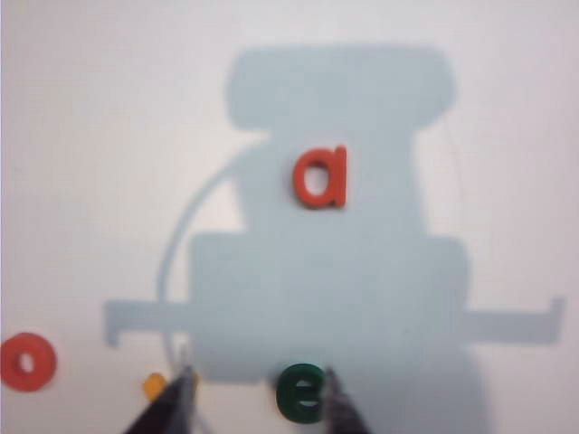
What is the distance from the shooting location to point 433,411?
0.17m

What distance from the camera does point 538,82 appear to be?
0.15 meters

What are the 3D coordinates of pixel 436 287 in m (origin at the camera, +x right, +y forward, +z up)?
(0.057, 0.165, -0.029)

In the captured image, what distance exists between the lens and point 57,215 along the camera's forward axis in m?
0.17

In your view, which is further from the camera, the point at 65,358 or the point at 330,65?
the point at 65,358

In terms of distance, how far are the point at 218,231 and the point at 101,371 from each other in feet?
0.26

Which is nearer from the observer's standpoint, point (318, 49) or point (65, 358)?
point (318, 49)

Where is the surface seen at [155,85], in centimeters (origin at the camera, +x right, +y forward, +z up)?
(-5.4, 16.1, 5.1)

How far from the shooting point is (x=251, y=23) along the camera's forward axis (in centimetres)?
15.5

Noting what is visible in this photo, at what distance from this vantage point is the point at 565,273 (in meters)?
0.16

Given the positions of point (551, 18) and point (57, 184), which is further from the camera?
point (57, 184)

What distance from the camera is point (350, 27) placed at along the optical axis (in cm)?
15.3

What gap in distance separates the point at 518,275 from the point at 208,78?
0.471 ft

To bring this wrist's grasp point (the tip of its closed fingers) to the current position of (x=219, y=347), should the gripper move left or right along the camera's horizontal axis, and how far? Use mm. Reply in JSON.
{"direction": "left", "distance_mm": 23}

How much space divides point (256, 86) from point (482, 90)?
0.09 metres

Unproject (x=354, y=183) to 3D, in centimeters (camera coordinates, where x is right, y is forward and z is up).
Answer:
(2.3, 16.2, 1.3)

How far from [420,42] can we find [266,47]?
57mm

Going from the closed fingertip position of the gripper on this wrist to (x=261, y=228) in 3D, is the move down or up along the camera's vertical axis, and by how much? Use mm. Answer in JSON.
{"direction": "up", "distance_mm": 32}

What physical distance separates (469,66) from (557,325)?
0.351 feet

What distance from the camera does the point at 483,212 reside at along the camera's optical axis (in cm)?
16.0

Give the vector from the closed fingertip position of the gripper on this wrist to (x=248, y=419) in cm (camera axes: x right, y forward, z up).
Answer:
(-1.1, 8.1, -5.0)

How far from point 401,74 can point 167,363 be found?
15.0 cm

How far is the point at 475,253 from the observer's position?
0.16 m

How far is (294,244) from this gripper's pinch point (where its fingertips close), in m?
0.07

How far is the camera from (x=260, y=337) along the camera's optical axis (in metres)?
0.17
